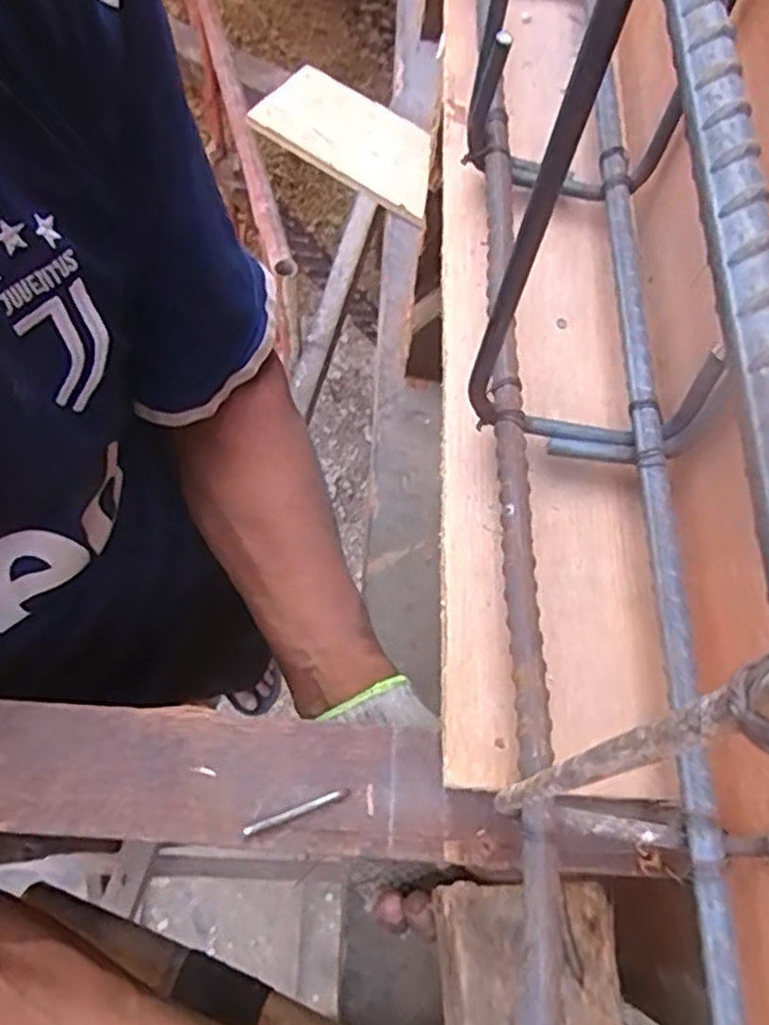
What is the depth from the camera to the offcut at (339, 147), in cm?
73.1
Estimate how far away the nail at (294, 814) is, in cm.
28.4
